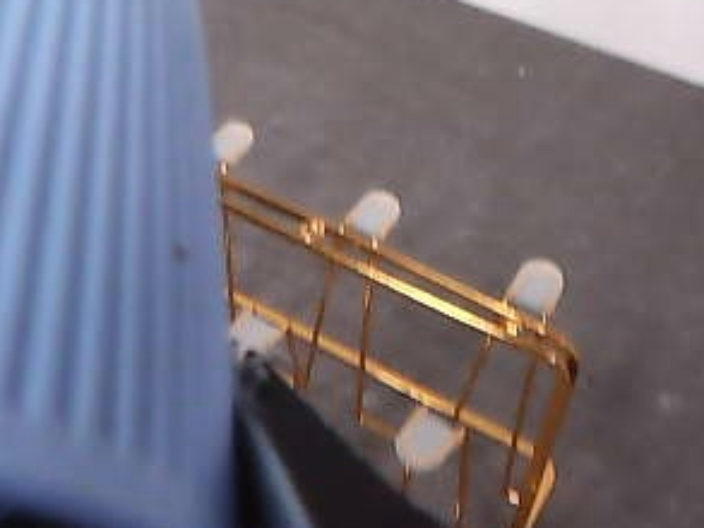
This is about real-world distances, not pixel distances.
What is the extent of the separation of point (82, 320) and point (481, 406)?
1.720ft

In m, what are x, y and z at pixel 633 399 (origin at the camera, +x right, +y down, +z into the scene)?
(0.150, 0.072, 0.616)

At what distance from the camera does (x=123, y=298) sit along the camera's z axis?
10.1cm

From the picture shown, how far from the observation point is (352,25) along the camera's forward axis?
81.9 cm

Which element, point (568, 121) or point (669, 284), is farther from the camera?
point (568, 121)

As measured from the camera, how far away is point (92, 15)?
0.413 feet

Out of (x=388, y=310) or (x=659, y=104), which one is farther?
(x=659, y=104)

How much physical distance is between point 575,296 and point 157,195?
567mm

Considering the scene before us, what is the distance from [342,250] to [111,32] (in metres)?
0.35

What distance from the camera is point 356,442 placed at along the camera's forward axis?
0.58m

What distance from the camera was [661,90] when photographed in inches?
31.03

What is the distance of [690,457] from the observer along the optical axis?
59.6 centimetres

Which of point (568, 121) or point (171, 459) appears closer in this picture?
point (171, 459)

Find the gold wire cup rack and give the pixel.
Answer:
(402, 296)

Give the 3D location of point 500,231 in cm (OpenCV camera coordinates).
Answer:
(9.2, -2.1, 69.0)

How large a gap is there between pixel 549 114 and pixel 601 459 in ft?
0.88

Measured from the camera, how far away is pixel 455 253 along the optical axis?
676 millimetres

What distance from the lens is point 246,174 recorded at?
70.6 cm
